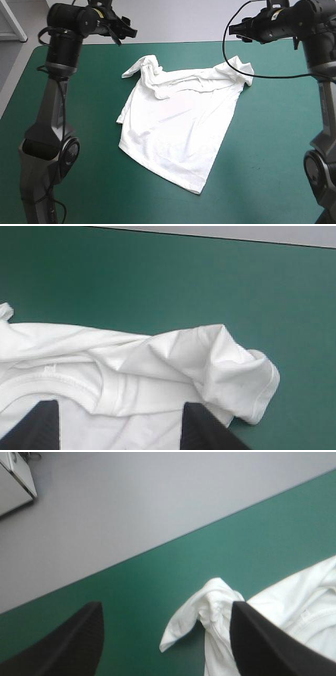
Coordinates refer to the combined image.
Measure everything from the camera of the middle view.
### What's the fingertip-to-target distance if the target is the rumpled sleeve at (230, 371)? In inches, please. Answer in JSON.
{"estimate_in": 10.3}

